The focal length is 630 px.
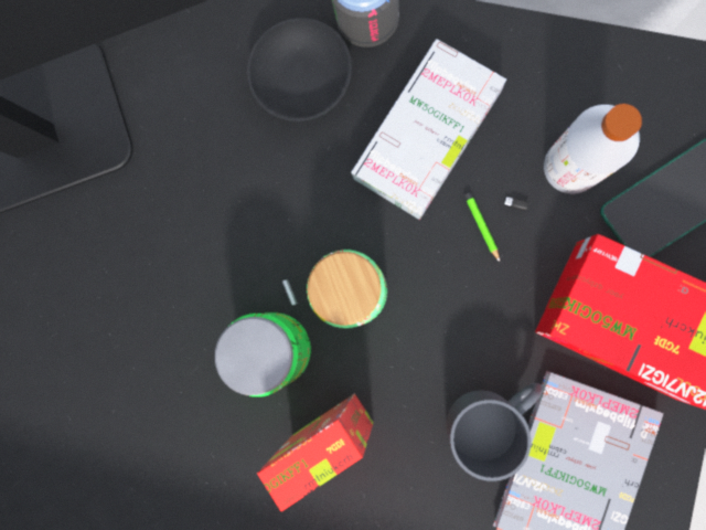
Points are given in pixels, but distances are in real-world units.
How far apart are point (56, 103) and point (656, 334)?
0.721 metres

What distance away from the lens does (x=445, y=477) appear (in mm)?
704

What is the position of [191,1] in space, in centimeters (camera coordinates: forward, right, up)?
(61.8, -15.8, 25.7)

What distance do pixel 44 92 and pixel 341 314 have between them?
467mm

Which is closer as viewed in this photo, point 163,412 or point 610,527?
point 610,527

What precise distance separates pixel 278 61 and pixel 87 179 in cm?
26.8

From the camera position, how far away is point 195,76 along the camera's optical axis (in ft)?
2.502

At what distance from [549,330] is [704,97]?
0.328 metres

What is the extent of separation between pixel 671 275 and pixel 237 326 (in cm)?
42.9

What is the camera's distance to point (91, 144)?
0.758 m

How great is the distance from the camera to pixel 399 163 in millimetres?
694

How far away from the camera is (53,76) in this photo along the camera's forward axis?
0.768 metres

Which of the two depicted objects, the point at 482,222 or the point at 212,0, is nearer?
the point at 482,222

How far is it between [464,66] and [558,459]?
1.431 feet

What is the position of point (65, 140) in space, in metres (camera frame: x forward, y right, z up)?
(0.761, -0.346, 0.149)

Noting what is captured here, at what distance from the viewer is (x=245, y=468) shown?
28.53 inches

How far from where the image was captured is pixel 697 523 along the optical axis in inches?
60.25

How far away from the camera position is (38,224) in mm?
767

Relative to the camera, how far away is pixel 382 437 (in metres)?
0.714

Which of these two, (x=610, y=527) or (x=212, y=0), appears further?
(x=212, y=0)

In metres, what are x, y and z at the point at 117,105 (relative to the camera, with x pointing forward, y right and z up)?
(0.759, -0.283, 0.191)
